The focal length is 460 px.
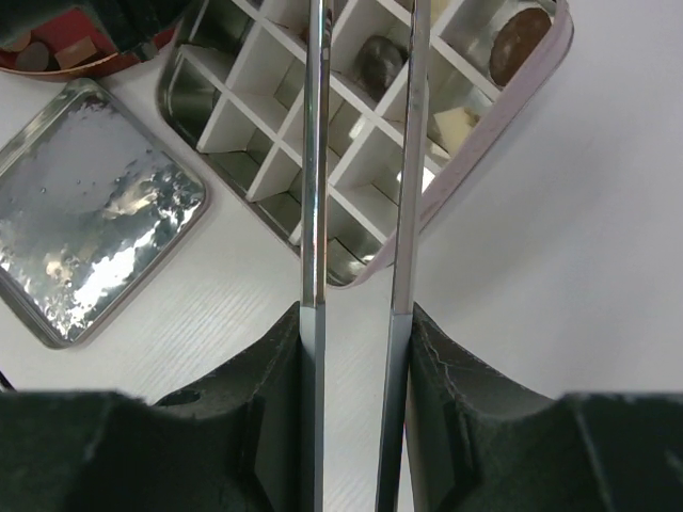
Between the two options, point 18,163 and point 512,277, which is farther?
point 18,163

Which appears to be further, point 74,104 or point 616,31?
point 74,104

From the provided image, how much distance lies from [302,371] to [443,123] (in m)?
0.181

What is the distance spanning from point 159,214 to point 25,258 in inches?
4.97

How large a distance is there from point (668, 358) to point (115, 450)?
379mm

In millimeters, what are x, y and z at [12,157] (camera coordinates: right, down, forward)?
(-300, -90, 431)

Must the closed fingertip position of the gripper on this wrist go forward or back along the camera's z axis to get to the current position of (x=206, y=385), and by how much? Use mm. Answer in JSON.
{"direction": "back", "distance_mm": 67}

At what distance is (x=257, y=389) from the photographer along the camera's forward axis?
0.078m

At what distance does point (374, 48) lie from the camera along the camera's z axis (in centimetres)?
24.7

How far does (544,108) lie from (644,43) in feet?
0.323

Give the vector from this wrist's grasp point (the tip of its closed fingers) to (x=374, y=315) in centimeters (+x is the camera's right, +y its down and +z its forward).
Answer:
(2.1, 2.8, 20.3)

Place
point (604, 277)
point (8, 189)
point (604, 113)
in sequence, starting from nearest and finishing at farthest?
point (604, 277) < point (604, 113) < point (8, 189)

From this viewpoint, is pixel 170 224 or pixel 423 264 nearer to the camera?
pixel 423 264

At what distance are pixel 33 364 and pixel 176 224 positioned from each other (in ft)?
0.539

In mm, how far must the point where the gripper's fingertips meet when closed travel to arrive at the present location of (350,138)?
137

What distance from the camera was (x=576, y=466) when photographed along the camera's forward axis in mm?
31

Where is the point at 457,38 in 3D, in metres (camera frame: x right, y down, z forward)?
(0.056, -0.105, 0.219)

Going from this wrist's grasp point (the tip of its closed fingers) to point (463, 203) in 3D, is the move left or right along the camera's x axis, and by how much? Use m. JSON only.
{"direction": "right", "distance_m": 0.092}

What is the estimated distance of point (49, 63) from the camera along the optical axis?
16.87 inches

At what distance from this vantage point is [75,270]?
15.68 inches

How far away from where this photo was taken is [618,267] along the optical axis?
332 millimetres

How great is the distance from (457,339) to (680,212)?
0.632 ft

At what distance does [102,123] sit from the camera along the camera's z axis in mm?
424

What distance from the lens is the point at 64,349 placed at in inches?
15.21

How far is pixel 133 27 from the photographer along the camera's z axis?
220 millimetres

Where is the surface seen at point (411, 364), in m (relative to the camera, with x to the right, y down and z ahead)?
(0.014, 0.022, 0.092)

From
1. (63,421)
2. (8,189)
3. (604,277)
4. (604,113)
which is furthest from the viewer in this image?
(8,189)
